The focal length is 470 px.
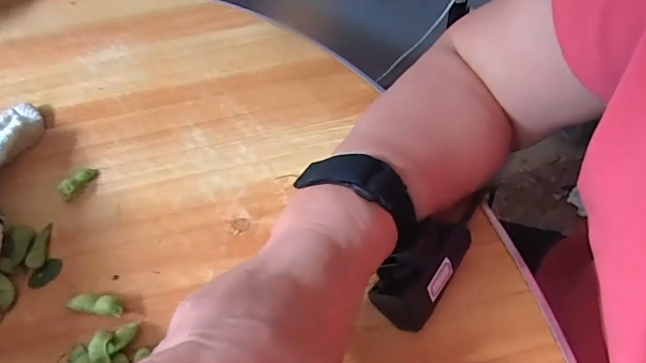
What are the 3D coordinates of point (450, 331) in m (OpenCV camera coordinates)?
(0.077, 0.090, 0.280)

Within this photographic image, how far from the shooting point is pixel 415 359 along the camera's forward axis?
0.27m

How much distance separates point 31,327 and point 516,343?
0.30m

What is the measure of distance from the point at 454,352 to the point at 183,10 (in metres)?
0.47

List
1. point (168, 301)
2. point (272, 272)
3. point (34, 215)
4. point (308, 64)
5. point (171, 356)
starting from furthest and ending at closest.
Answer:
point (308, 64), point (34, 215), point (168, 301), point (272, 272), point (171, 356)

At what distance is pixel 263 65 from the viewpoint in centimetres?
46.2

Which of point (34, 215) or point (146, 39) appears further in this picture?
point (146, 39)

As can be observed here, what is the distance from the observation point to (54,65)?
0.49 metres

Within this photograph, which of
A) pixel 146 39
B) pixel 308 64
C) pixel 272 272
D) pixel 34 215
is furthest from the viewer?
pixel 146 39

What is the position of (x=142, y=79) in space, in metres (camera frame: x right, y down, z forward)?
(-0.179, -0.101, 0.460)

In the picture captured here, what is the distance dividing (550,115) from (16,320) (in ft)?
1.24

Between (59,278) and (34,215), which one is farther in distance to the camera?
(34,215)

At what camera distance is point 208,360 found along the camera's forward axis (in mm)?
168

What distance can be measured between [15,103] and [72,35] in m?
0.11

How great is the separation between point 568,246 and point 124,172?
0.38 metres

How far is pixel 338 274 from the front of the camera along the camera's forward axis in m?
0.22

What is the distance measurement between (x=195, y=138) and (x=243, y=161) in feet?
0.18

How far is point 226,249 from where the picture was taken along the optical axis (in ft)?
1.07

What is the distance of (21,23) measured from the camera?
0.55 meters

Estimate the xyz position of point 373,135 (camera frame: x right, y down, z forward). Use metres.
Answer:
(0.030, -0.028, 0.283)

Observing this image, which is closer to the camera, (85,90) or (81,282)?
(81,282)

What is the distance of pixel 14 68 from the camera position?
1.616ft

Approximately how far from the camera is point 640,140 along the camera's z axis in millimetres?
214
